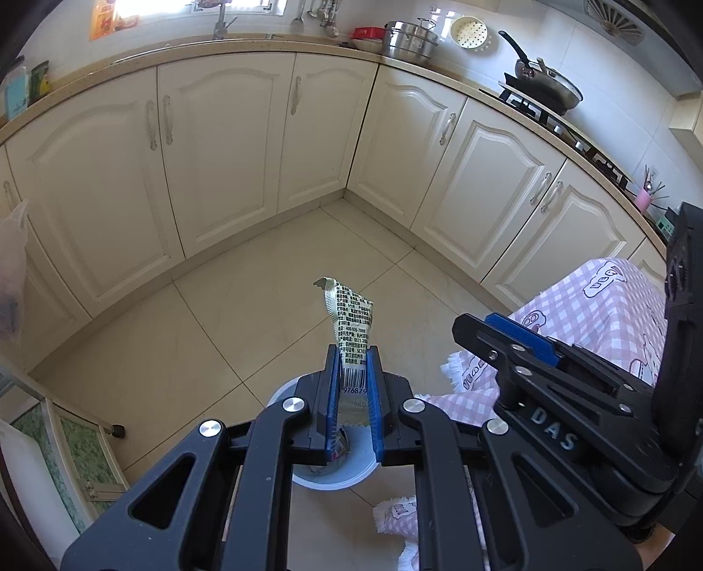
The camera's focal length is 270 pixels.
Q: Which one is more in the foreground, the spot at pixel (x=472, y=168) or the wrapper at pixel (x=349, y=325)?
A: the wrapper at pixel (x=349, y=325)
Q: The spot at pixel (x=132, y=200) or the spot at pixel (x=382, y=109), farther from camera?
A: the spot at pixel (x=382, y=109)
Q: Not the pixel distance, the real one: how far is the spot at pixel (x=357, y=495) from the wrapper at pixel (x=349, y=325)?
A: 71.2 cm
Q: Distance from camera to the spot at pixel (x=275, y=337): does it exceed 40 cm? Yes or no?
A: yes
